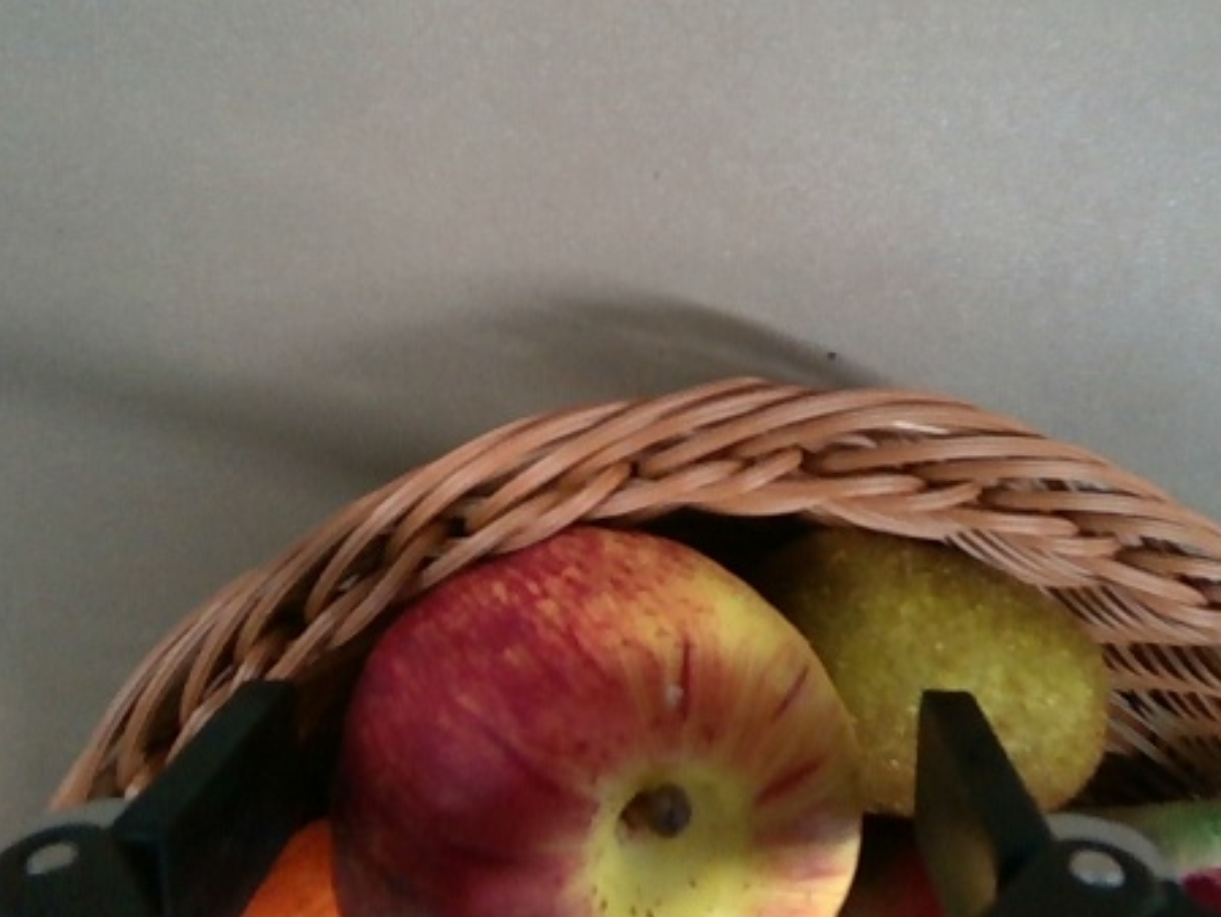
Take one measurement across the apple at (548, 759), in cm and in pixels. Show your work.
Actual size ≈ 6.8 cm
Edge pixels: (340, 759), (856, 759)
Size in the image = 856 - 340 = 516 px
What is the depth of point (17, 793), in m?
0.22
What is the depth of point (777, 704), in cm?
13.4
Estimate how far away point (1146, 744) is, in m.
0.24
